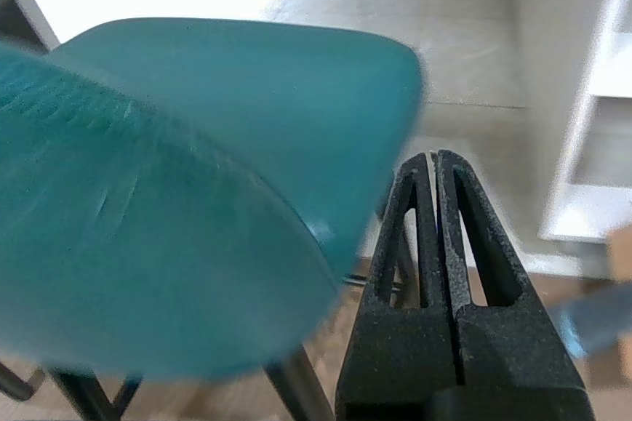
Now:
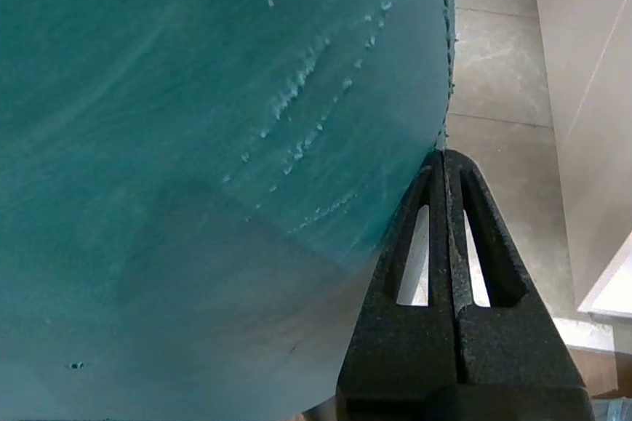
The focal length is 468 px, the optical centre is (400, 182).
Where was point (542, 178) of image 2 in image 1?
[521, 149]
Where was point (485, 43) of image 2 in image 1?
[473, 44]
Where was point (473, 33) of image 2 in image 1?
[461, 37]
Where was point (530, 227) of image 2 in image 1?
[511, 188]
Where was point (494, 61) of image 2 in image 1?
[481, 58]
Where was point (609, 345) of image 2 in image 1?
[576, 272]
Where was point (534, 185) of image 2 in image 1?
[515, 155]
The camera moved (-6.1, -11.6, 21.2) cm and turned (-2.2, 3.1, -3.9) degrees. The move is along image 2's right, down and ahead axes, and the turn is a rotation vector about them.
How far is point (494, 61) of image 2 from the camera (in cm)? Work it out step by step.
In image 1: (481, 58)
Lens distortion: small
With the camera's turn undone = (481, 58) rotated by (2.2, -3.1, 3.9) degrees = (465, 45)
Disparity in x = 465 - 494 = -29 px
Pixels from centre = 465 - 400 = 65 px
Depth = (focal length · move right - pixels from centre · move ahead) / disparity = (468 · (-6.1) - 65 · 21.2) / (-29) = (-2854.8 - 1378) / (-29) = -4232.8 / (-29) = 146.0 cm
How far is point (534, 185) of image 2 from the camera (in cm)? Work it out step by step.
In image 1: (515, 155)
Lens distortion: small
With the camera's turn undone = (515, 155) rotated by (2.2, -3.1, 3.9) degrees = (491, 144)
Disparity in x = 491 - 534 = -43 px
Pixels from centre = 491 - 400 = 91 px
Depth = (focal length · move right - pixels from centre · move ahead) / disparity = (468 · (-6.1) - 91 · 21.2) / (-43) = (-2854.8 - 1929.2) / (-43) = -4784 / (-43) = 111.3 cm
